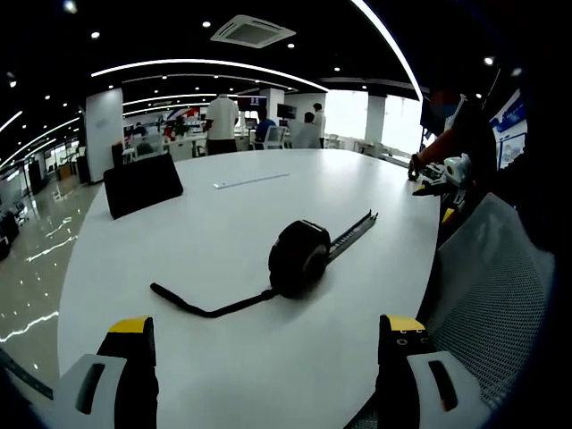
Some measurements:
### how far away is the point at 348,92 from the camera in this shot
about 4.706 meters

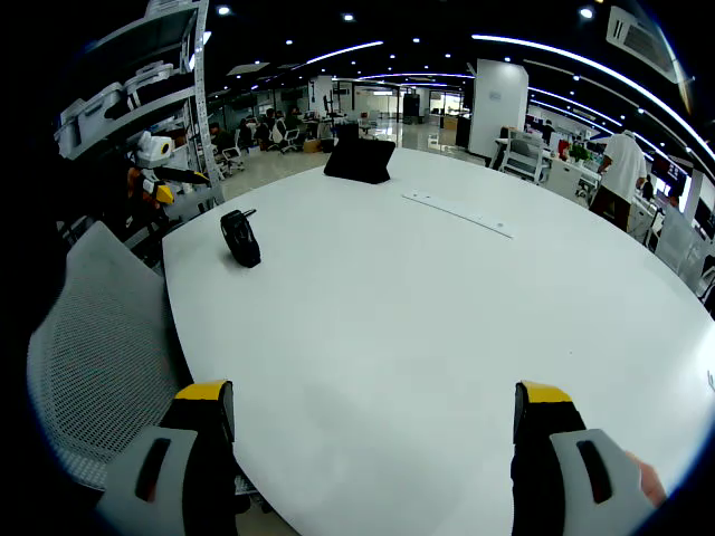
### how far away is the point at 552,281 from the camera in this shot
about 0.337 meters

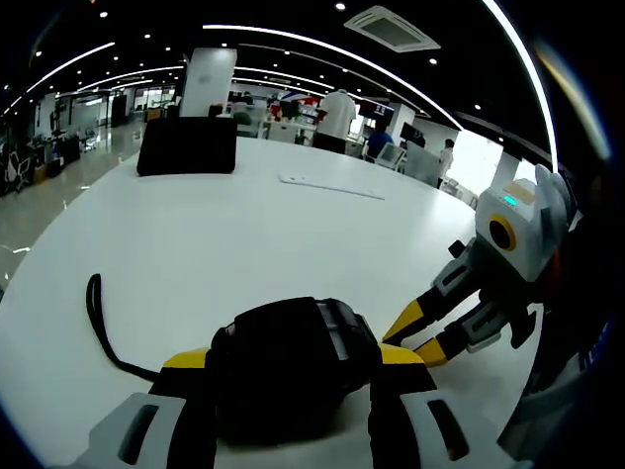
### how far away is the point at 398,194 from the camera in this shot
about 0.647 meters

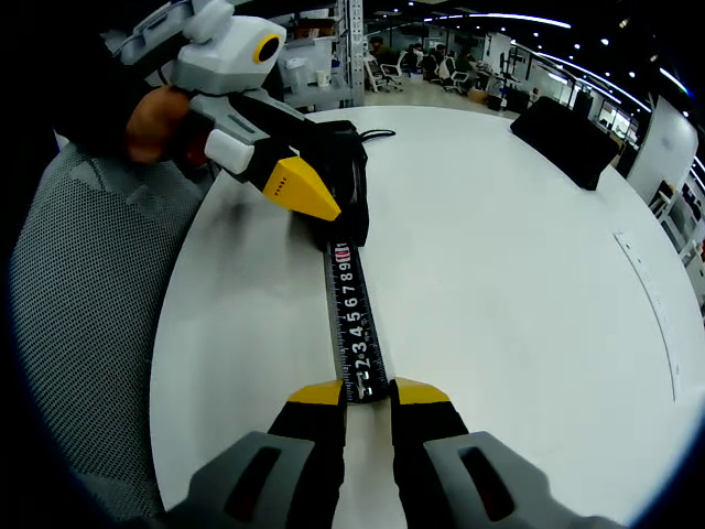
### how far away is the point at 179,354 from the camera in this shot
about 0.132 meters

